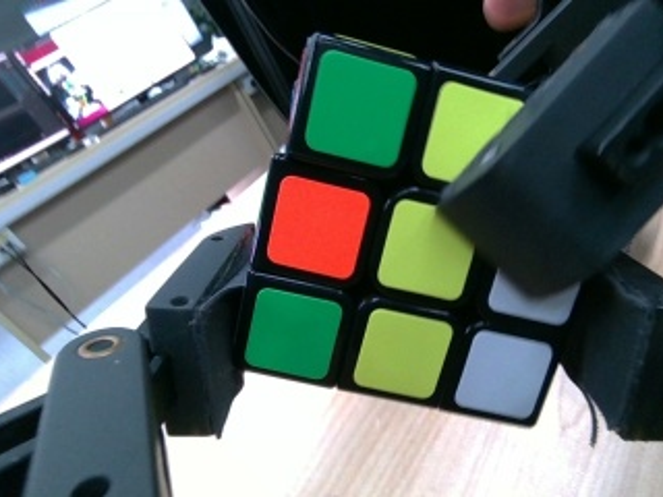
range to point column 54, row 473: 5.0 centimeters
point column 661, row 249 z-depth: 21.8 centimeters
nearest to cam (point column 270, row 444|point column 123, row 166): point column 270, row 444
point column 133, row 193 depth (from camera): 161.4 centimeters
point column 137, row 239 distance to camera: 162.6 centimeters
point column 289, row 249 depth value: 8.0 centimeters
